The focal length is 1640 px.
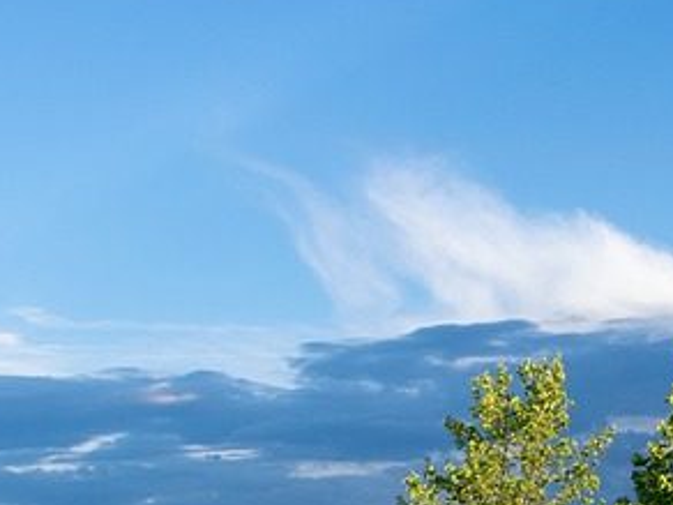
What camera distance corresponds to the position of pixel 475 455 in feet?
138

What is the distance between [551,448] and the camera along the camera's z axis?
139ft

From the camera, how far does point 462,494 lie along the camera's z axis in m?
42.3

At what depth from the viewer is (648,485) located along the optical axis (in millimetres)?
53400

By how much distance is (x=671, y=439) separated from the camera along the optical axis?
172ft

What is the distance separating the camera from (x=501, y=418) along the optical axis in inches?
1678

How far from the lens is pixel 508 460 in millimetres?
42506
